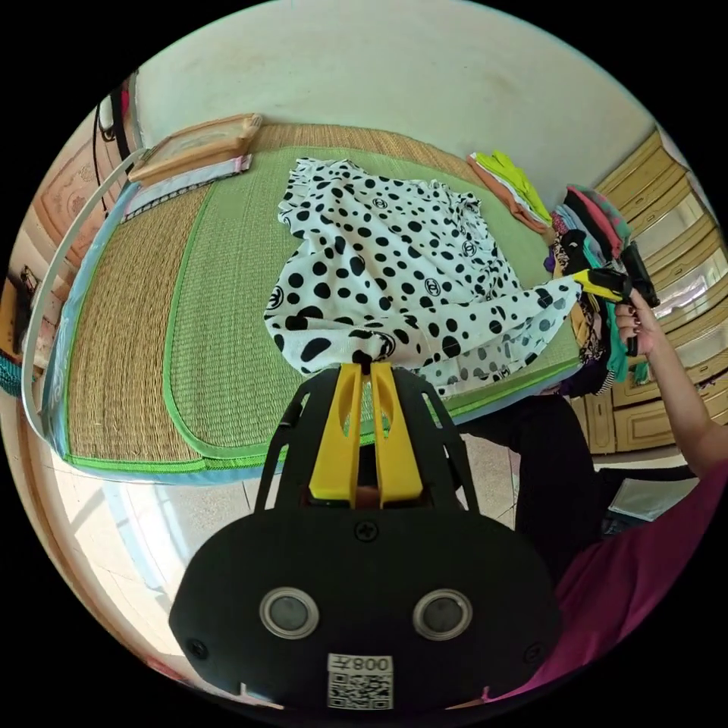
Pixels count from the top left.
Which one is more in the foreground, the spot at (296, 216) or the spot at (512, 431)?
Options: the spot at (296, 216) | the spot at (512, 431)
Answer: the spot at (296, 216)
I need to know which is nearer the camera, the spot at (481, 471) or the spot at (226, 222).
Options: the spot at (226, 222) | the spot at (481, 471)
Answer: the spot at (226, 222)
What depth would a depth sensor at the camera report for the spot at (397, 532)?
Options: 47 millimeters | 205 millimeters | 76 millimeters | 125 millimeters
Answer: 47 millimeters
